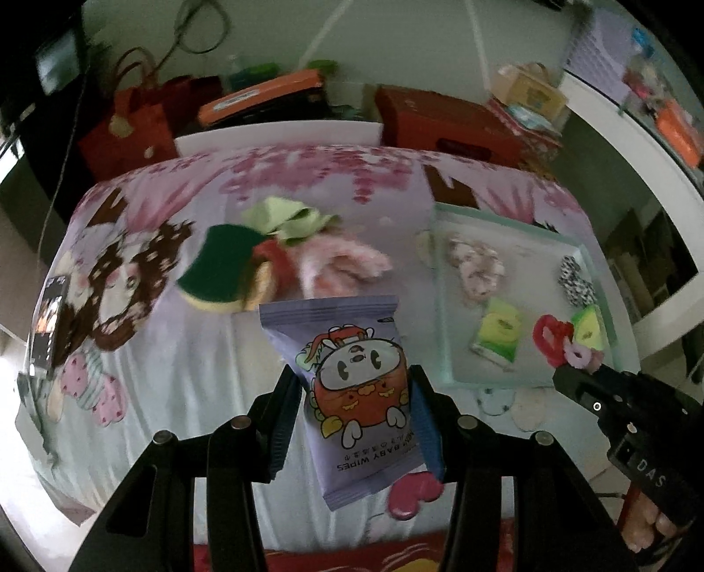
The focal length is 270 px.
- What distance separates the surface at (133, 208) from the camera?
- 32.0 centimetres
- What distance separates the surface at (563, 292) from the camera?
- 30.6 centimetres
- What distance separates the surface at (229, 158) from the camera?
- 38.9 centimetres
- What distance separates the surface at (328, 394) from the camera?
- 9.7 centimetres
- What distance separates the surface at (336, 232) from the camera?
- 25.3 centimetres
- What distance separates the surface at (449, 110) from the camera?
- 50.1 centimetres
